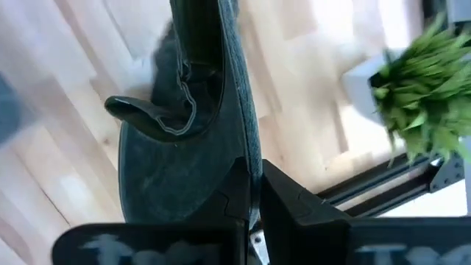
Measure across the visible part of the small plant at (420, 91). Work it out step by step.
Physical span ≈ 11.4 cm
Edges: (420, 36), (420, 154)
Apparent span = 154 - 36 = 118 px
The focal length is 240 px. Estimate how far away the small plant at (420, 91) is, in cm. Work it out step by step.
Distance = focal length * physical span / apparent span = 240 * 11.4 / 118 = 23.2 cm
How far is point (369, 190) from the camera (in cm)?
36.6
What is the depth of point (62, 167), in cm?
29.4
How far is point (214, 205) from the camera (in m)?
0.065
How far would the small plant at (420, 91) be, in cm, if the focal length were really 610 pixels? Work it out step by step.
Distance = focal length * physical span / apparent span = 610 * 11.4 / 118 = 58.9 cm
